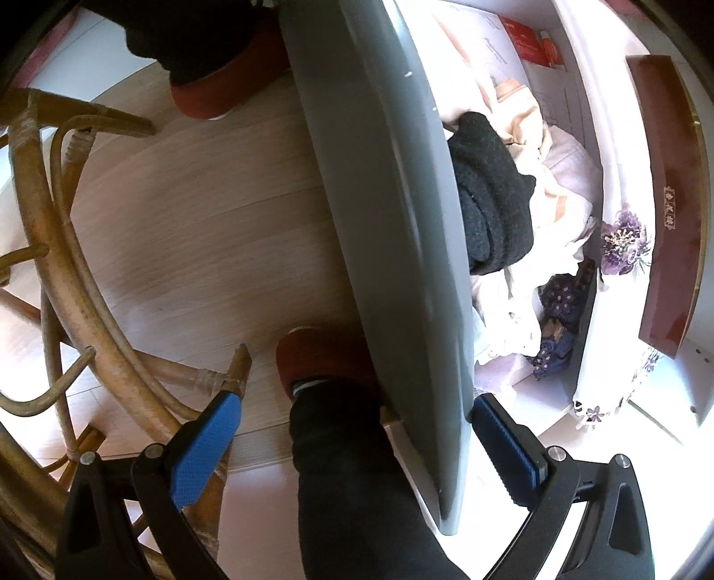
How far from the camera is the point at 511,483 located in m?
0.069

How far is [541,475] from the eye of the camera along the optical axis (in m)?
0.056

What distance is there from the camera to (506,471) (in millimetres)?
74

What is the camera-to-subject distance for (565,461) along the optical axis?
0.186ft

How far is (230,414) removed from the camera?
0.321 ft

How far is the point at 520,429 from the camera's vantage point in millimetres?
78

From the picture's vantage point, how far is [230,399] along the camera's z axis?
0.100 m

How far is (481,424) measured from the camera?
98 millimetres
